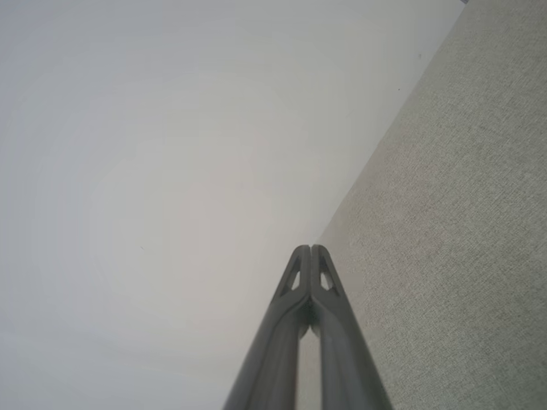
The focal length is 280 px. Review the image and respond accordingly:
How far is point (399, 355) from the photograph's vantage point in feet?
0.669

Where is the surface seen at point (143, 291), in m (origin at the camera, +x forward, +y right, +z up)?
(0.693, -0.301, -0.204)

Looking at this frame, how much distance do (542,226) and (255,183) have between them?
474 millimetres

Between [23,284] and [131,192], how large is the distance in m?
0.355

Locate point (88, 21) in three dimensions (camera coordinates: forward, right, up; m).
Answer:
(0.459, -0.289, 0.287)

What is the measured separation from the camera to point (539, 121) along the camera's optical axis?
0.508 feet

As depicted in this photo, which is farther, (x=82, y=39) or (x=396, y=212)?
(x=82, y=39)

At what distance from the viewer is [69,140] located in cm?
54.8

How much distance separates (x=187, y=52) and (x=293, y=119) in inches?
8.28

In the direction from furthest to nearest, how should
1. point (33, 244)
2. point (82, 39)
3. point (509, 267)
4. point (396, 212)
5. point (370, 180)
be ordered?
point (33, 244)
point (82, 39)
point (370, 180)
point (396, 212)
point (509, 267)

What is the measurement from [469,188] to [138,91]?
1.738 ft

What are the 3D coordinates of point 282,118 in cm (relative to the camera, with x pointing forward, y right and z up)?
(52.6, 1.8, 16.1)

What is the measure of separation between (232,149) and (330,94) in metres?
0.214

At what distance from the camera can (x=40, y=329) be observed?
2.429 ft

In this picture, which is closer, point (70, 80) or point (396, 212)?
point (396, 212)

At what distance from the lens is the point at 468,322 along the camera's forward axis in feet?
0.525

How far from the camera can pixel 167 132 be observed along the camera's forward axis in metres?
0.539

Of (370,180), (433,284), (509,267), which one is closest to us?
(509,267)

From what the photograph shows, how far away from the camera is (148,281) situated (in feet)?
2.253

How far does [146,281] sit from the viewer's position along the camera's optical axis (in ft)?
2.254

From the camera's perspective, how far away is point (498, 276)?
0.495 ft

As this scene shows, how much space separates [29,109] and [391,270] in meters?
0.636

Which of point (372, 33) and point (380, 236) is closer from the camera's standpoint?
point (380, 236)
